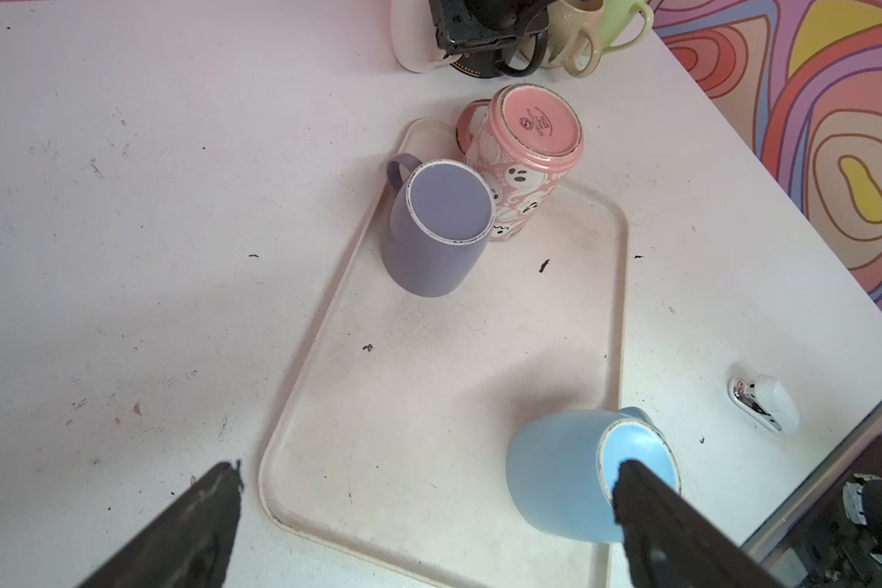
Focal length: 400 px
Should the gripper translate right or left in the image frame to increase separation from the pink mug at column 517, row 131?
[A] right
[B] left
B
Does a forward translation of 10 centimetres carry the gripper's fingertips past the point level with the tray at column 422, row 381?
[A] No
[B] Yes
A
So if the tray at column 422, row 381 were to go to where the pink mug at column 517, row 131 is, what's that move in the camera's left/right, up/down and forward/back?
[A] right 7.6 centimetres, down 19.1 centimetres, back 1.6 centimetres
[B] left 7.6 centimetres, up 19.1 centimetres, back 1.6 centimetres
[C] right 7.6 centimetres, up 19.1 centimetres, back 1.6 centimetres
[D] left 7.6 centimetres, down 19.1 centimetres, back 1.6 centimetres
C
